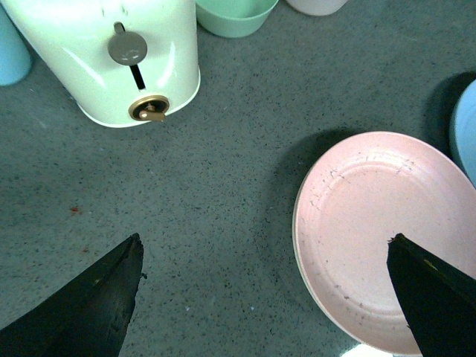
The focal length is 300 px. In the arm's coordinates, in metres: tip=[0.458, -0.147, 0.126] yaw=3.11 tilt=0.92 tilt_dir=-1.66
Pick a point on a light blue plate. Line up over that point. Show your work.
Light blue plate: at (463, 120)
Going straight down, the gripper lands at: (226, 284)
Gap right in the picture ≈ 0.288 m
Gap up in the picture ≈ 0.197 m
Picture right, in the arm's axes = (cos(yaw), sin(yaw)) = (cos(3.11), sin(3.11)) = (-1.000, 0.032)
Picture up, in the arm's axes = (-sin(yaw), cos(yaw)) = (-0.032, -1.000)
Move = gap right * picture right + gap up * picture up = 0.288 * (-1.000, 0.032) + 0.197 * (-0.032, -1.000) = (-0.294, -0.188) m
Target = tip + move = (0.458, -0.147) + (-0.294, -0.188) = (0.164, -0.335) m
Length of the move = sqrt((-0.294)^2 + (-0.188)^2) = 0.349 m
Lined up before moving (within 0.02 m)? 0.349 >= 0.02, so no
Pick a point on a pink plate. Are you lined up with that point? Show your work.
Pink plate: at (381, 185)
Going straight down, the gripper lands at: (226, 284)
Gap right in the picture ≈ 0.173 m
Gap up in the picture ≈ 0.111 m
Picture right, in the arm's axes = (cos(yaw), sin(yaw)) = (cos(3.11), sin(3.11)) = (-1.000, 0.032)
Picture up, in the arm's axes = (-sin(yaw), cos(yaw)) = (-0.032, -1.000)
Move = gap right * picture right + gap up * picture up = 0.173 * (-1.000, 0.032) + 0.111 * (-0.032, -1.000) = (-0.177, -0.105) m
Target = tip + move = (0.458, -0.147) + (-0.177, -0.105) = (0.281, -0.252) m
Length of the move = sqrt((-0.177)^2 + (-0.105)^2) = 0.206 m
Lined up (within 0.02 m)? 0.206 >= 0.02, so no
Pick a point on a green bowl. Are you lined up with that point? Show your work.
Green bowl: at (240, 25)
Going straight down, the gripper lands at: (226, 284)
Gap right in the picture ≈ 0.003 m
Gap up in the picture ≈ 0.286 m
Picture right, in the arm's axes = (cos(yaw), sin(yaw)) = (cos(3.11), sin(3.11)) = (-1.000, 0.032)
Picture up, in the arm's axes = (-sin(yaw), cos(yaw)) = (-0.032, -1.000)
Move = gap right * picture right + gap up * picture up = 0.003 * (-1.000, 0.032) + 0.286 * (-0.032, -1.000) = (-0.012, -0.286) m
Target = tip + move = (0.458, -0.147) + (-0.012, -0.286) = (0.446, -0.433) m
Length of the move = sqrt((-0.012)^2 + (-0.286)^2) = 0.286 m
Lined up (within 0.02 m)? 0.286 >= 0.02, so no
